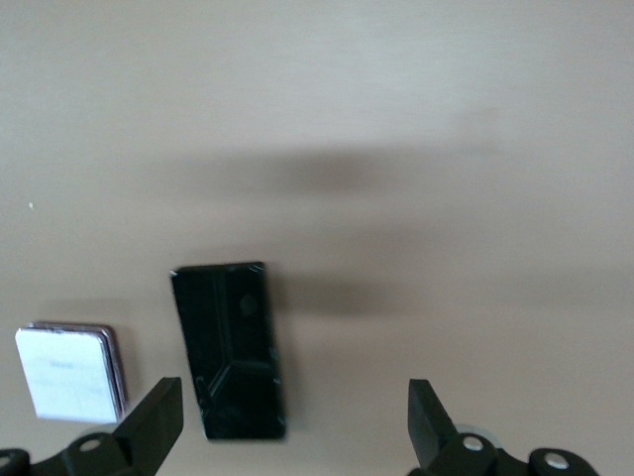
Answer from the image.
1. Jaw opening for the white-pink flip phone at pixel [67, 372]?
0.083 m.
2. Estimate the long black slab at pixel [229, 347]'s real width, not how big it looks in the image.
0.072 m.
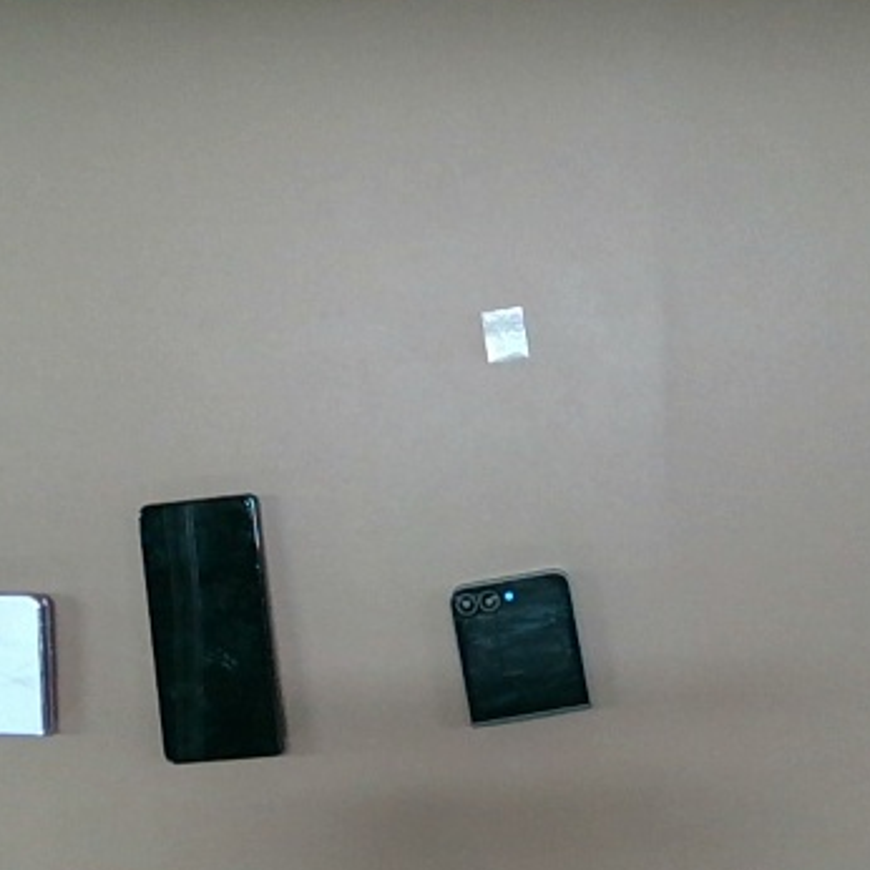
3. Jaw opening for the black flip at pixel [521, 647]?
0.070 m.
